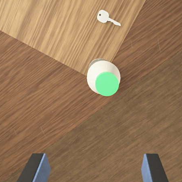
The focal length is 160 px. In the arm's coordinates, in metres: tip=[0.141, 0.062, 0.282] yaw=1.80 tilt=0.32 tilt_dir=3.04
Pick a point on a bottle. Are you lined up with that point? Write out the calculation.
Bottle: pixel (104, 79)
Going straight down, the gripper lands at: (92, 89)
Offset right in the picture ~ 0.015 m
Offset up in the picture ~ 0.052 m
Picture right, in the arm's axes = (cos(yaw), sin(yaw)) = (cos(1.80), sin(1.80)) = (-0.227, 0.974)
Picture up, in the arm's axes = (-sin(yaw), cos(yaw)) = (-0.974, -0.227)
Move = offset right * picture right + offset up * picture up = 0.015 * (-0.227, 0.974) + 0.052 * (-0.974, -0.227) = (-0.054, 0.003) m
New position = tip + move = (0.141, 0.062) + (-0.054, 0.003) = (0.087, 0.065) m
Length of the move = sqrt((-0.054)**2 + 0.003**2) = 0.054 m
Lined up (within 0.02 m)? 0.054 >= 0.02, so no
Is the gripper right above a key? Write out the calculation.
Key: pixel (105, 17)
Going straight down, the gripper lands at: (92, 89)
Offset right in the picture ~ 0.032 m
Offset up in the picture ~ 0.153 m
Picture right, in the arm's axes = (cos(yaw), sin(yaw)) = (cos(1.80), sin(1.80)) = (-0.227, 0.974)
Picture up, in the arm's axes = (-sin(yaw), cos(yaw)) = (-0.974, -0.227)
Move = offset right * picture right + offset up * picture up = 0.032 * (-0.227, 0.974) + 0.153 * (-0.974, -0.227) = (-0.156, -0.004) m
New position = tip + move = (0.141, 0.062) + (-0.156, -0.004) = (-0.015, 0.058) m
Length of the move = sqrt((-0.156)**2 + (-0.004)**2) = 0.156 m
Lined up (within 0.02 m)? 0.156 >= 0.02, so no
